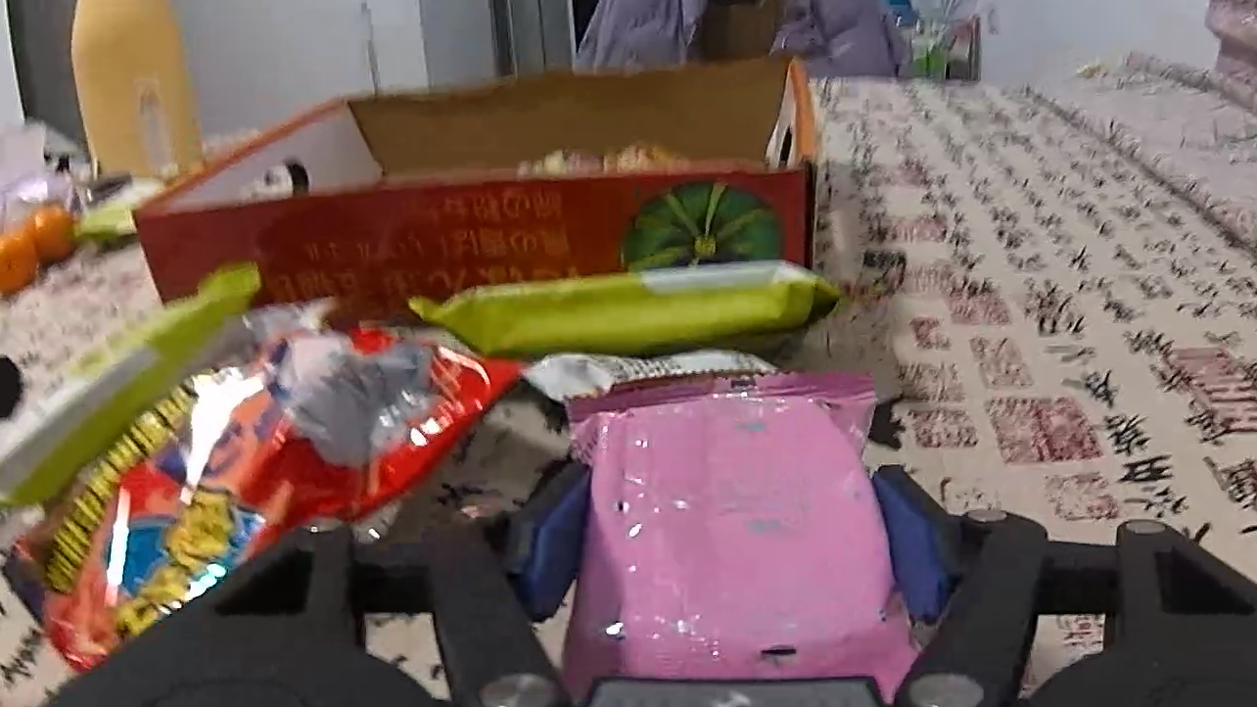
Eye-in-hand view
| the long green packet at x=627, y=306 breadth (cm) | 2.4 |
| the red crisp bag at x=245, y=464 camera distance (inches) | 6.0 |
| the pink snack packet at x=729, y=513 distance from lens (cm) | 12.2 |
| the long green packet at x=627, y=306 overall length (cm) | 11.5 |
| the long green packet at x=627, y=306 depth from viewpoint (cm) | 20.8 |
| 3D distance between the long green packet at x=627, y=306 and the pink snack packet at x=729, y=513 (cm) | 9.9 |
